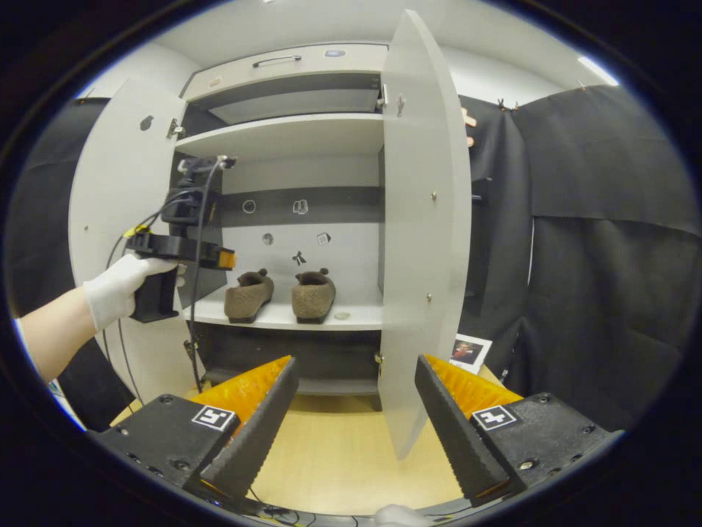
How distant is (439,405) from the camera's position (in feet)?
0.302

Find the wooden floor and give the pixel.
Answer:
(338, 446)

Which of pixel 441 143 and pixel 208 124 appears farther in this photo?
pixel 208 124

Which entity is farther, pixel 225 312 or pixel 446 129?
pixel 225 312

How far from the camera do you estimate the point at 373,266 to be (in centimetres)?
71.4

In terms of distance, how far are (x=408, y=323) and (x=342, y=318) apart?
223 millimetres

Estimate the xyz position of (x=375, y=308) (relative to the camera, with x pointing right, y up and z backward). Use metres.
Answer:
(0.056, -0.116, -0.520)

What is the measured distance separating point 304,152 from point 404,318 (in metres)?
0.566

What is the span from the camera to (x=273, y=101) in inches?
18.15

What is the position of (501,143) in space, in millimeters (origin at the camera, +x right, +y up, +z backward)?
(732, 677, -822)

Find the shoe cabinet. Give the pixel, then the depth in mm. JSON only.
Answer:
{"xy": [294, 138], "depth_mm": 464}

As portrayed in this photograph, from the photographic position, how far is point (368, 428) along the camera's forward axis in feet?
1.437

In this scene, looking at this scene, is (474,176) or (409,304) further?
(474,176)

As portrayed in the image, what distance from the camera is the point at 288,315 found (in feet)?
1.578

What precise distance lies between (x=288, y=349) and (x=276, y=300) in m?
0.186

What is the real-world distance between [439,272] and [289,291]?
0.543 meters

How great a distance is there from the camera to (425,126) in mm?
182

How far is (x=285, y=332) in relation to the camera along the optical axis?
28.68 inches

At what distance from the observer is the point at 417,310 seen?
0.786 ft
